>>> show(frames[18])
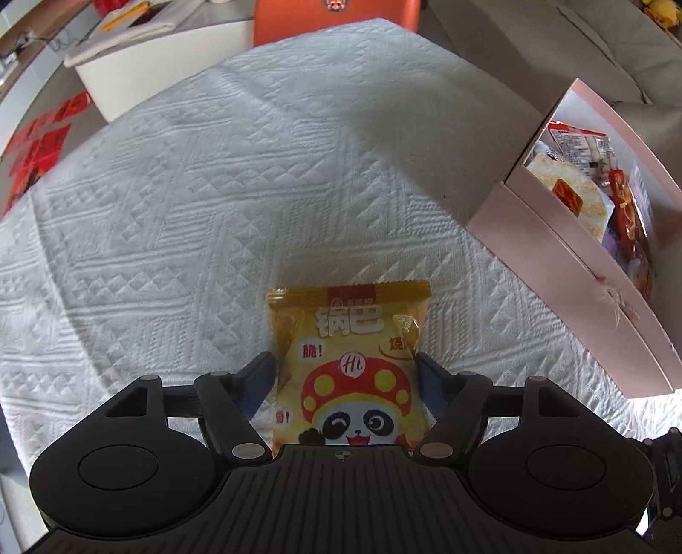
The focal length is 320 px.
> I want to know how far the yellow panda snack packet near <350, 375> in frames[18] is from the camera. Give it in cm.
approximately 12 cm
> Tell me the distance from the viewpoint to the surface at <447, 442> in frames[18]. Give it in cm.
approximately 6 cm
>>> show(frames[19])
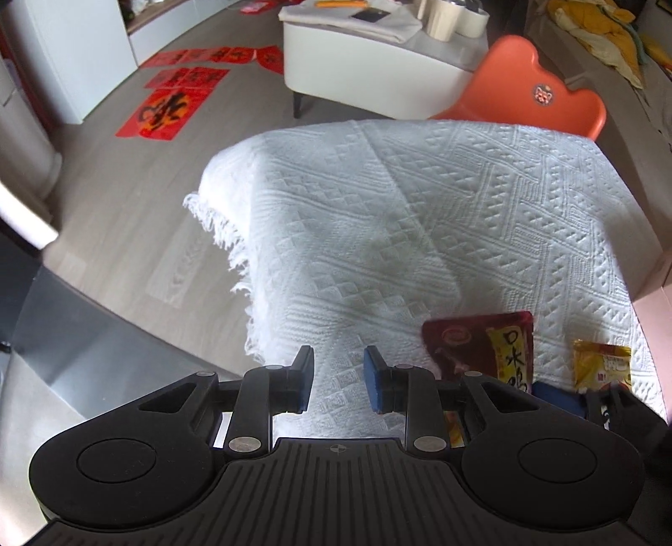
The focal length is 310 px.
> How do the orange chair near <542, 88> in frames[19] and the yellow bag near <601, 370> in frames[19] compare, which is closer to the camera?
the yellow bag
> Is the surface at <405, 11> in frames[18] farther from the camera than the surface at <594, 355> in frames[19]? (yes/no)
yes
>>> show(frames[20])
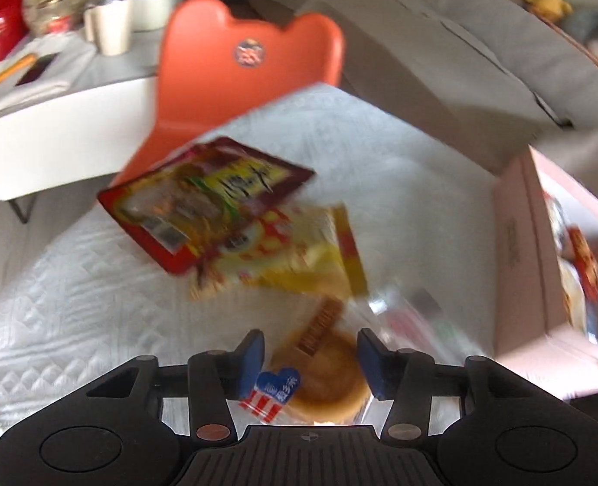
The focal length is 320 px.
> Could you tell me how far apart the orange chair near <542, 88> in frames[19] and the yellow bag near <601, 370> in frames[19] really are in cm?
approximately 64 cm
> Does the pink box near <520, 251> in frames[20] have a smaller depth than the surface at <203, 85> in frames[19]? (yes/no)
yes
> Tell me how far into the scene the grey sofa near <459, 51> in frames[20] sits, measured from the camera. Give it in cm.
approximately 85 cm
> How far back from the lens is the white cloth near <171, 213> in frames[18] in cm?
approximately 18 cm
